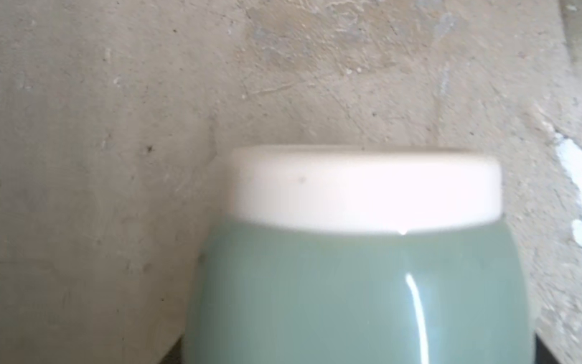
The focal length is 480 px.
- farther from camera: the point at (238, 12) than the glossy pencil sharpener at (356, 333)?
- yes
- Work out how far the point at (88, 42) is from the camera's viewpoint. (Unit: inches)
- around 7.4 inches
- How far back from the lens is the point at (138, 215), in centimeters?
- around 18.8 centimeters
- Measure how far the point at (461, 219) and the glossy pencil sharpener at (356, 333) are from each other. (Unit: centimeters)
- around 2.1 centimeters
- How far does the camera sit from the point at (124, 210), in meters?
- around 0.189 meters
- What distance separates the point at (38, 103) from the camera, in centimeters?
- around 19.3 centimeters
